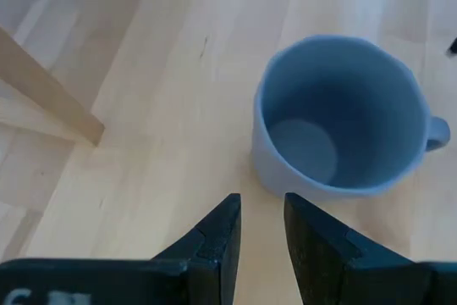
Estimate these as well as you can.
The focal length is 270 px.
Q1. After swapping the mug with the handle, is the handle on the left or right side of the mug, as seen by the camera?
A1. Left.

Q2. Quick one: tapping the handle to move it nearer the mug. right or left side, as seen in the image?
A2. Right.

